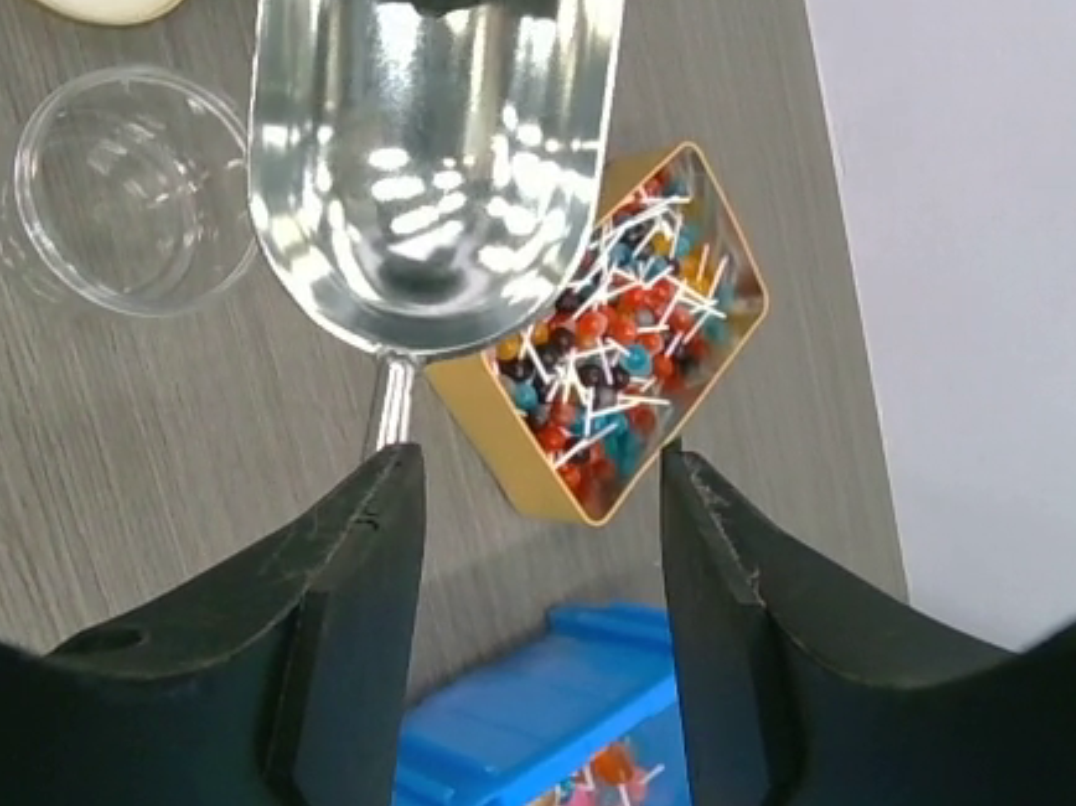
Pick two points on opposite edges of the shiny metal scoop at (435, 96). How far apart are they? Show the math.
Real size ≈ 5.7 cm
Edge pixels: (254, 79), (609, 113)
Size in the image = √((609 − 254)² + (113 − 79)²) = 357 px
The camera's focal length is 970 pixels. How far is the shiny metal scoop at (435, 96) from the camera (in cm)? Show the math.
Distance = focal length × real size / size in the image = 970 × 5.7 / 357 = 15.5 cm
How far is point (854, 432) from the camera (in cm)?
70.7
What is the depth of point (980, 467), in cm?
68.5
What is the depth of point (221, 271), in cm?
39.3
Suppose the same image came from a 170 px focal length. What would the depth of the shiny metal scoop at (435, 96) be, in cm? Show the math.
Distance = focal length × real size / size in the image = 170 × 5.7 / 357 = 2.7 cm
